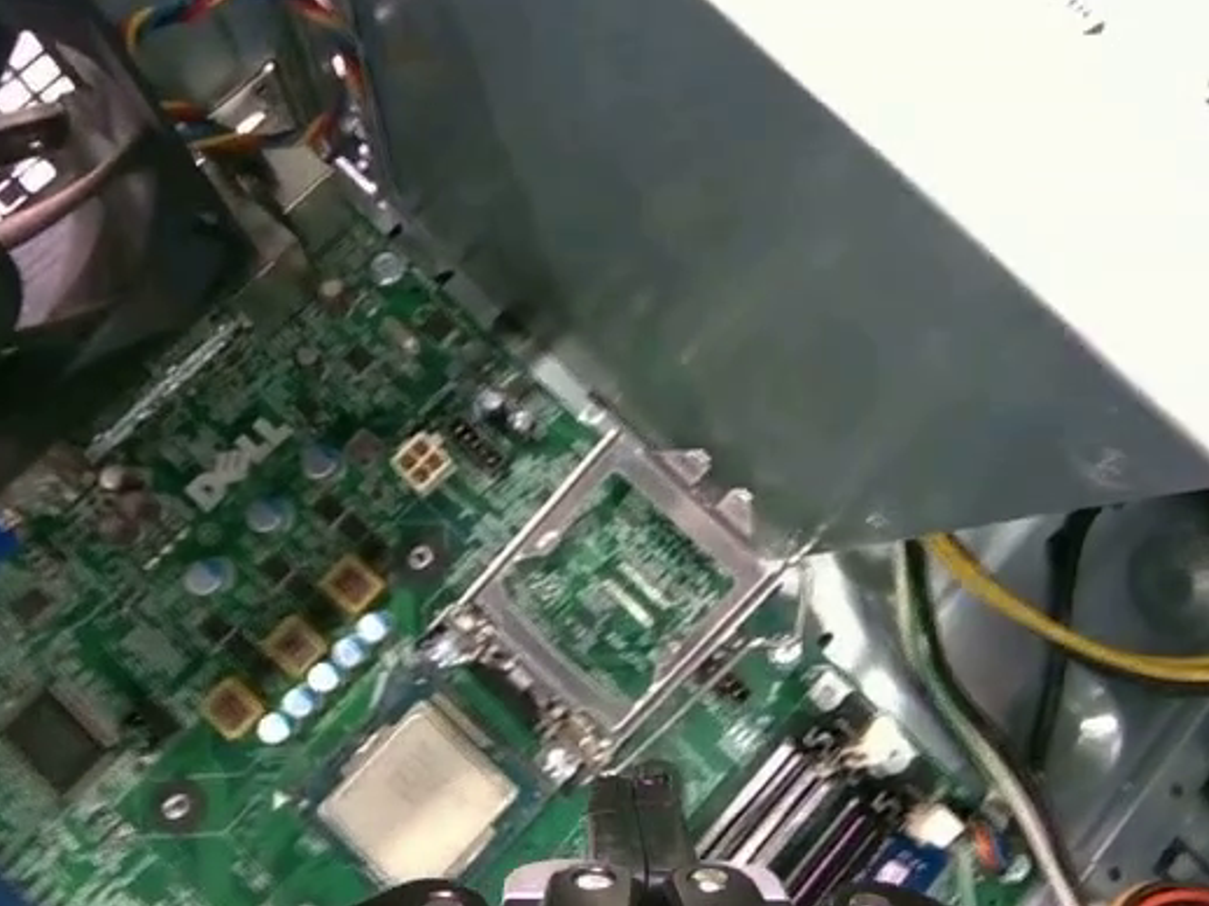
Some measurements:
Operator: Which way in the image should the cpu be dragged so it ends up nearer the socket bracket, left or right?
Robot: Right
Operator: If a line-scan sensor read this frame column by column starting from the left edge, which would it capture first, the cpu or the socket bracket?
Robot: The cpu
